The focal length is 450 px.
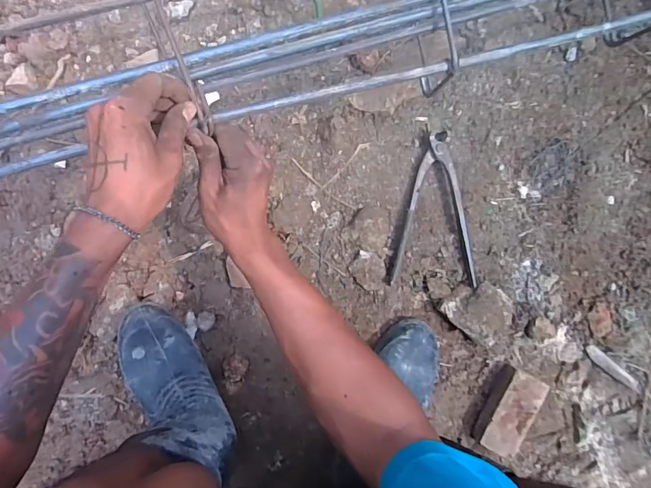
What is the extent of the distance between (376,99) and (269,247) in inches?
11.93

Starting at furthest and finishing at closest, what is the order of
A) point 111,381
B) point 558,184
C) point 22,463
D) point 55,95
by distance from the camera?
point 558,184, point 111,381, point 55,95, point 22,463

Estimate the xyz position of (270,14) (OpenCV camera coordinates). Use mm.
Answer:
(-74, -306, 591)

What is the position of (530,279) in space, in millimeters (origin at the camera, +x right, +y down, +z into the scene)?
(296, 51, 682)

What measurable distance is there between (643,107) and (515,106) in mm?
188

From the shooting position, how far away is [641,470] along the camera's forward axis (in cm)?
70.8

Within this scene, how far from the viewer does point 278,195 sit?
60.2 cm

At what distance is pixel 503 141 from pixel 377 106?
19.6 centimetres

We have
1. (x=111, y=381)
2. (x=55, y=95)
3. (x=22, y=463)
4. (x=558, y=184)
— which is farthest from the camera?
(x=558, y=184)

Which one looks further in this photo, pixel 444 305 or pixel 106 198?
pixel 444 305

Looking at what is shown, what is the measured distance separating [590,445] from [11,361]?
0.77 m

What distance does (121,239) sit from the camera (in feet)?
0.99

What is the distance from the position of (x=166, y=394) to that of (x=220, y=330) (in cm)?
11.2

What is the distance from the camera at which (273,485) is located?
632mm

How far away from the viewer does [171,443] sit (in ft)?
1.32

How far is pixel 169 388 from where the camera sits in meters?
0.55

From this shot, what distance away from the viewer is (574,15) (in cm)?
65.7

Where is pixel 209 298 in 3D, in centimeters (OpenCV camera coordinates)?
(-16.4, 7.7, 61.6)

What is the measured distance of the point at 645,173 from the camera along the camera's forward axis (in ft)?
2.25

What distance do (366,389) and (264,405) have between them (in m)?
0.29

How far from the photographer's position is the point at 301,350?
0.39 metres

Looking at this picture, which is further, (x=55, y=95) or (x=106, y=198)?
(x=55, y=95)

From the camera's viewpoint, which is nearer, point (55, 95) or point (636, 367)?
point (55, 95)
